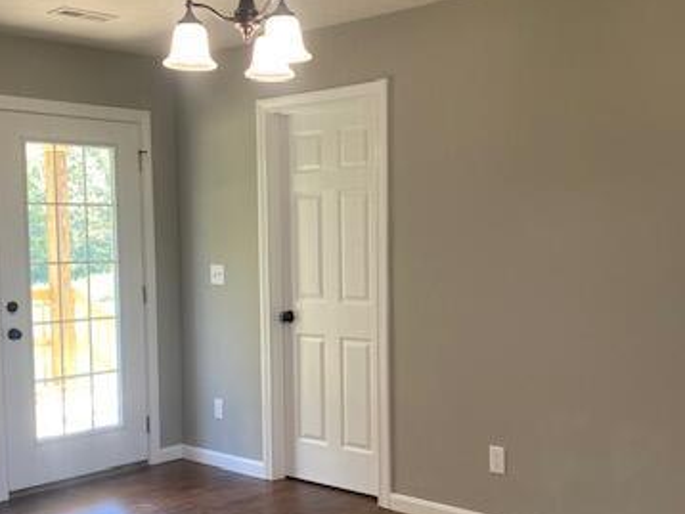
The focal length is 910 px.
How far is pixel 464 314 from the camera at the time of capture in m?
4.30

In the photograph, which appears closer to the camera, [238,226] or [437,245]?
[437,245]

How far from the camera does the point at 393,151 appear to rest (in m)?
4.55

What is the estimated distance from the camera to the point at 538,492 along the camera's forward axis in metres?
4.05

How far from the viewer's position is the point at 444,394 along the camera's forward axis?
438 centimetres

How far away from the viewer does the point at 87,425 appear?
17.2ft

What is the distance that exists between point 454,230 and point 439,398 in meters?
0.82

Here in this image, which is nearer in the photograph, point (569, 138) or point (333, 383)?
point (569, 138)

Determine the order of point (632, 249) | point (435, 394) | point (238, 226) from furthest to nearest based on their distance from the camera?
point (238, 226)
point (435, 394)
point (632, 249)

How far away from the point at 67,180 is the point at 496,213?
2.45m

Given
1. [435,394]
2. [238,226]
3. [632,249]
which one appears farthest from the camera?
[238,226]

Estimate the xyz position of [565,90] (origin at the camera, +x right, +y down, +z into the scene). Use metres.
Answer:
(0.95, -0.70, 3.94)

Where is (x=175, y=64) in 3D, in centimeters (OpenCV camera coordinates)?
(-49, -56, 269)

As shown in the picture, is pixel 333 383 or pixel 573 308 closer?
pixel 573 308

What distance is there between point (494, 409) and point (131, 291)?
2387mm

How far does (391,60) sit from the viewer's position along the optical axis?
4.55 metres

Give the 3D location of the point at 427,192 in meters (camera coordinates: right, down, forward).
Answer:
(0.41, -0.31, 4.43)

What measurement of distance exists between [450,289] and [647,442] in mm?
1140

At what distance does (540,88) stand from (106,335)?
2.86 meters

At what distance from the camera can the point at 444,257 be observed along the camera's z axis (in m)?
4.37

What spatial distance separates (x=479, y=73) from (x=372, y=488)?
86.6 inches

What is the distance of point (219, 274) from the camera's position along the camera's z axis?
215 inches

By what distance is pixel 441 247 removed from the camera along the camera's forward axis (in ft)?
14.4
